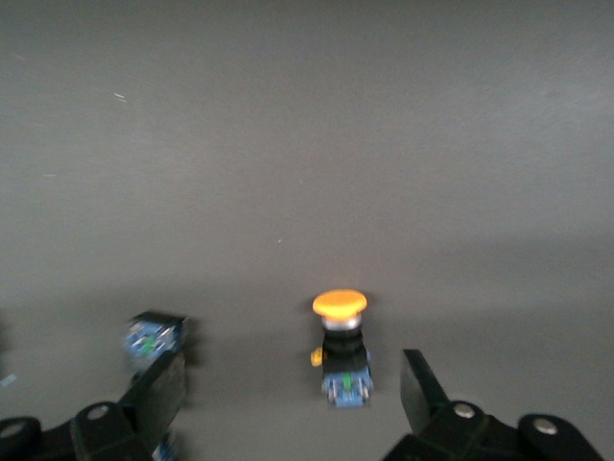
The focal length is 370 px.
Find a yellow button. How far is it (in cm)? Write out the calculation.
Location: (338, 304)
Edges: (313, 305), (366, 305)
Apparent span = 366 - 313 = 53 px
Real span ≈ 3.7 cm
Depth = focal length · real span / apparent span = 370 · 3.7 / 53 = 25.8 cm
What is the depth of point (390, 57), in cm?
27.0
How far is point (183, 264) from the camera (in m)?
0.29
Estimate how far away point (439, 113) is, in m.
0.27
